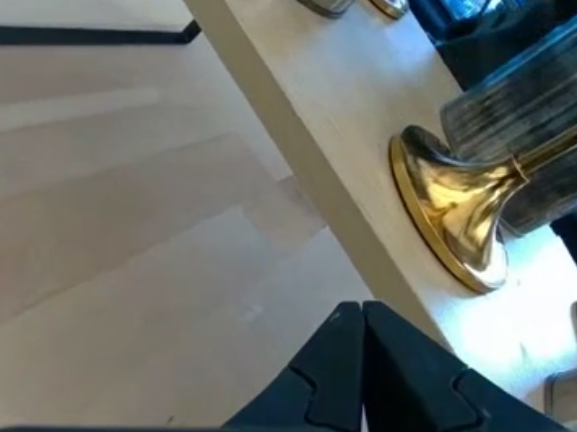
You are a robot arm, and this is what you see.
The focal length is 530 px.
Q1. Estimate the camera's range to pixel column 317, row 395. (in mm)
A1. 65

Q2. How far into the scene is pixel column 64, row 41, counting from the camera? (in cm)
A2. 31.3

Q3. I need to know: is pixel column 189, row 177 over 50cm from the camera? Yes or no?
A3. No

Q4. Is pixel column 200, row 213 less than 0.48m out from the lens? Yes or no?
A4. Yes

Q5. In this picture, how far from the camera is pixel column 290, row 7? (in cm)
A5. 17.8

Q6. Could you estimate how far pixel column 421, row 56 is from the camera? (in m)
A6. 0.292

